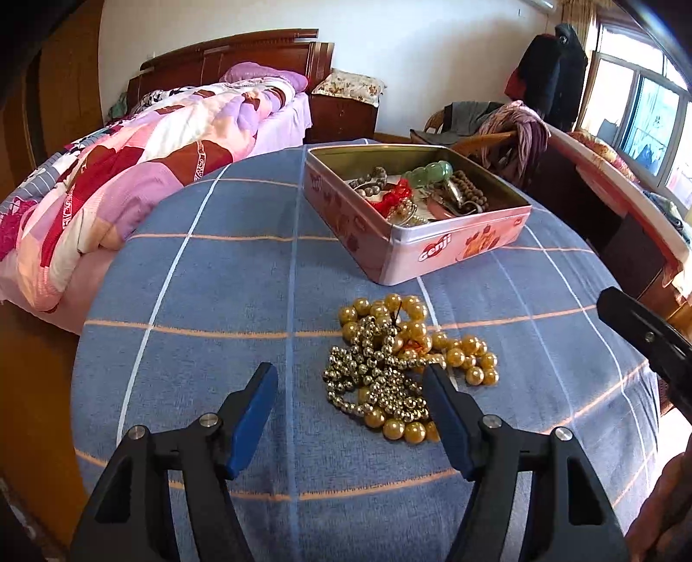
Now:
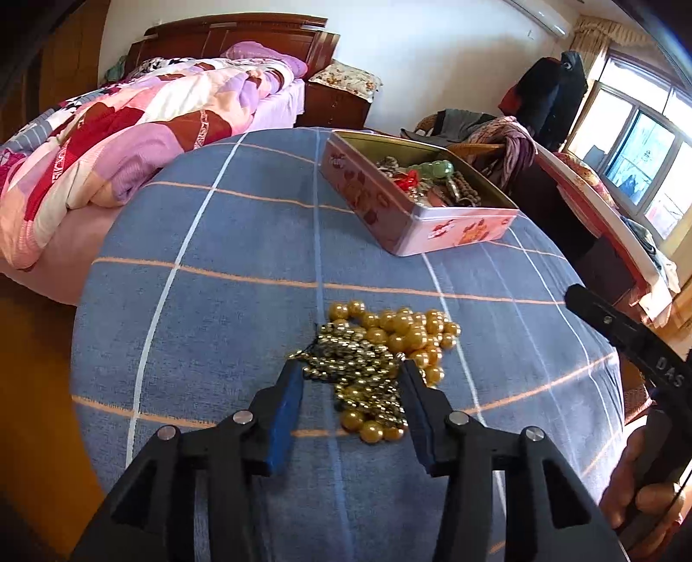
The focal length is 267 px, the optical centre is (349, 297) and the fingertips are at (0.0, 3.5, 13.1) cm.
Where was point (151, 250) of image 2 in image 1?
[129, 311]
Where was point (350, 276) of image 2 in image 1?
[326, 320]
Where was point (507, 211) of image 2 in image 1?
[519, 210]
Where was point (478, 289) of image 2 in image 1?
[486, 311]
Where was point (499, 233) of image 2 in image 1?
[514, 235]
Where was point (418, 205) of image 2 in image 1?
[398, 226]
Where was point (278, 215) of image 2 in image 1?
[253, 255]
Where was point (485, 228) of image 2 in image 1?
[493, 234]
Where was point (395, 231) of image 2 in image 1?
[377, 258]
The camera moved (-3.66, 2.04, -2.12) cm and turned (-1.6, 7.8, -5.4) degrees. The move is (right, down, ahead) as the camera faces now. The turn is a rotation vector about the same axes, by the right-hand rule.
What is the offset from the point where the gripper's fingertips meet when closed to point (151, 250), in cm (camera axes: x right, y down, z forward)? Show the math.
In image 1: (129, 311)
Lens distortion: too large to triangulate
Depth by eye ≈ 13.2 cm
Right of the camera ≈ -12.5 cm
Down from the camera ≈ -3.0 cm
Offset = (right, down, depth) - fingertips = (-12.5, -3.0, 13.2) - (0.0, 3.5, 13.1) = (-12.5, -6.5, 0.1) cm
If I closed now, would that point be between the fingertips? no
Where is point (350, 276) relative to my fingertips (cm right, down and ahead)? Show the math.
In image 1: (326, 320)
Lens distortion: small
Without the rotation = (326, 320) rotated by (1.6, -7.8, 5.4) degrees = (287, 309)
Disparity in x = 287 - 350 = -63 px
Pixels from centre = 287 - 349 = -62 px
Depth = (focal length × move right - pixels from centre × move ahead) / disparity = (267 × (-3.66) - (-62) × (-2.12)) / (-63) = (-977.22 - 131.44) / (-63) = -1108.66 / (-63) = 17.6 cm
Right of the camera = (x - centre x) × depth / focal length = (350 - 349) × 17.6 / 267 = 0.1 cm
Down from the camera = (y - centre y) × depth / focal length = (276 - 297) × 17.6 / 267 = -1.4 cm
Offset = (right, down, depth) - fingertips = (0.1, -1.4, 17.6) - (0.0, 3.5, 13.1) = (0.1, -4.9, 4.5) cm
If I closed now, would that point be between the fingertips? no
